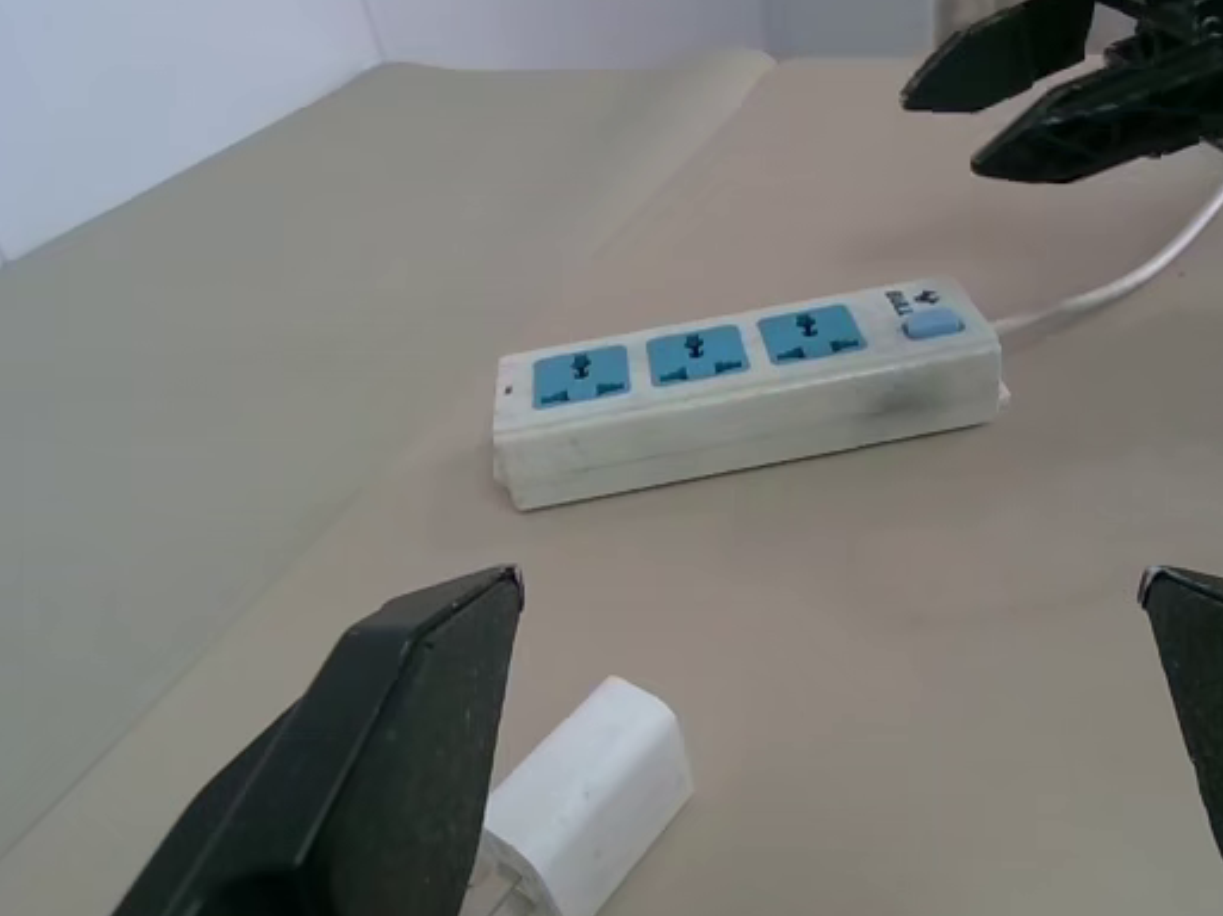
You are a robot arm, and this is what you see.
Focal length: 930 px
**If this image had been mistakenly mirrored left-to-right, on which side of the power strip would the white charger appear, left or right?
(A) left (B) right**
(B)

**Is `depth(the white charger) - depth(the power strip)` negative or positive?
(A) positive (B) negative**
(B)

**If an object sitting exactly at the photo's centre swapped places with the blue switch, which way would that object move, left or right?
(A) left (B) right**
(B)

**A lid slides in horizontally and hides the power strip only after hiding the white charger. From which side of the image does it enter: right or left?
(A) left (B) right**
(A)

**The blue switch lands on which side, right or left, if the image is flipped side-to-side?
(A) right (B) left**
(B)

**If this were one lens of a stereo pair, which would show the larger disparity between left and right images: the power strip or the white charger?
(A) the white charger (B) the power strip**
(A)

